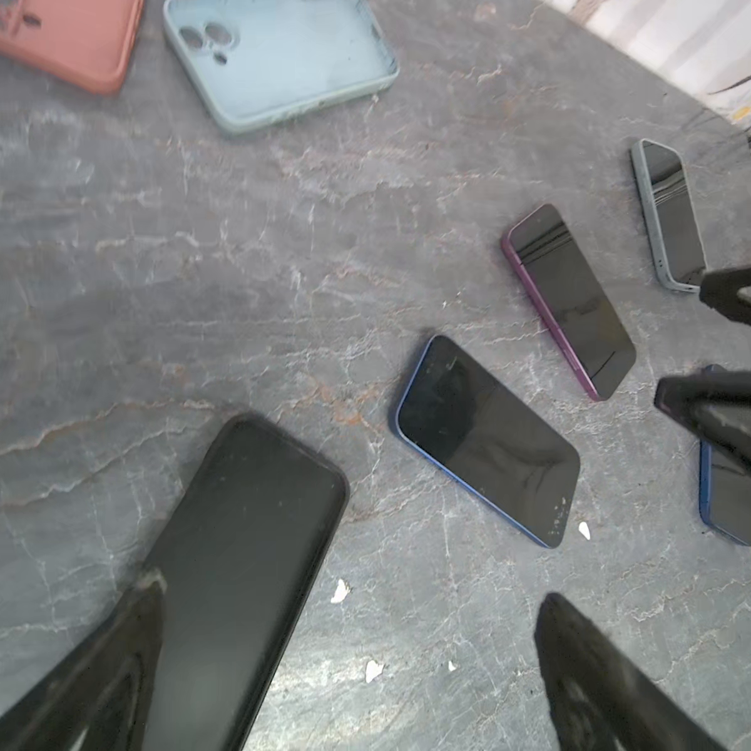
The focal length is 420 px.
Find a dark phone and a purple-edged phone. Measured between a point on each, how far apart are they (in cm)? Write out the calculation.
Dark phone: pixel (463, 420), depth ≈ 26.3 cm
Purple-edged phone: pixel (546, 259), depth ≈ 32.7 cm
Offset in the image plane ≈ 13.7 cm
Depth offset = 32.7 − 26.3 = 6.4 cm
Total distance = √(offset in the image plane² + depth offset²) = √(13.7² + 6.4²) = 15.1 cm
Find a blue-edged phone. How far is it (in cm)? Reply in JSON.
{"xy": [726, 486], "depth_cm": 37.2}
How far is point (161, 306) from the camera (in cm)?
20.9
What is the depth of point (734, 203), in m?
0.524
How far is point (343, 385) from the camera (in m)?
0.243
